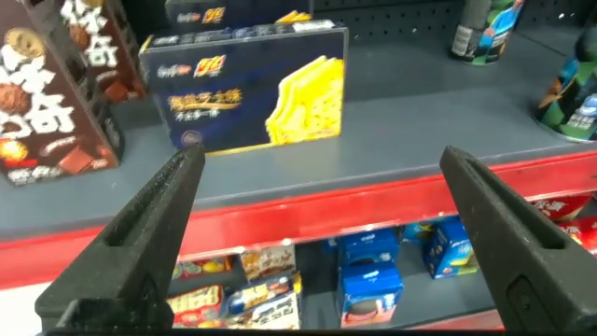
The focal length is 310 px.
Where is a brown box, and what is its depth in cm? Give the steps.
Pixel: (61, 136)
Endpoints: (61, 18), (61, 176)
Span in the image = 176 - 18 = 158 px
Physical span ≈ 13.2 cm
Distance from the camera = focal length · physical span / span in the image = 310 · 13.2 / 158 = 25.9 cm
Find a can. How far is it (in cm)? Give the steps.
Pixel: (490, 15)
Endpoints: (461, 21), (508, 35)
Span in the image = √((508 - 461)² + (35 - 21)²) = 49 px
Physical span ≈ 6.3 cm
Distance from the camera = focal length · physical span / span in the image = 310 · 6.3 / 49 = 39.9 cm
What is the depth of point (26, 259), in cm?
23.8
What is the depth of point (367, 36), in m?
0.48
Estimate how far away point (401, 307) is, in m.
0.60
